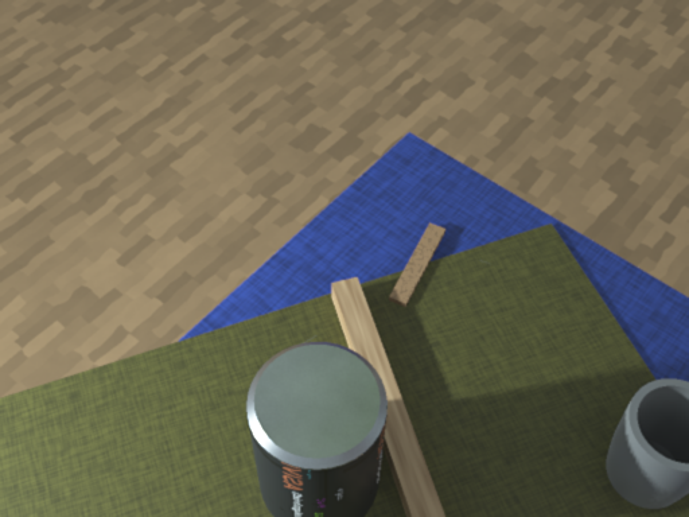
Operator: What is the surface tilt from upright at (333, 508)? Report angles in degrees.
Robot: about 0 degrees
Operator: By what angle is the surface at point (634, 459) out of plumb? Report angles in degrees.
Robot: about 1 degree
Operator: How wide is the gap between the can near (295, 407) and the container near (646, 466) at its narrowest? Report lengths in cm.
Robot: about 14.0 centimeters
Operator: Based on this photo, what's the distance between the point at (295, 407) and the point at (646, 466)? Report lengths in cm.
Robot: about 20.4 centimeters
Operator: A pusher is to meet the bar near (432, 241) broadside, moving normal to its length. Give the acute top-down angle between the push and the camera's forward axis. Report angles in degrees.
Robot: about 64 degrees
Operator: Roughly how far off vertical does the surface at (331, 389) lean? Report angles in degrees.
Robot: about 90 degrees
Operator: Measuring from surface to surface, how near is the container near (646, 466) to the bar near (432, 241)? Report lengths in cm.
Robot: about 16.4 centimeters
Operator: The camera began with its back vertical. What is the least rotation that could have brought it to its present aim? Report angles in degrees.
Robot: about 54 degrees
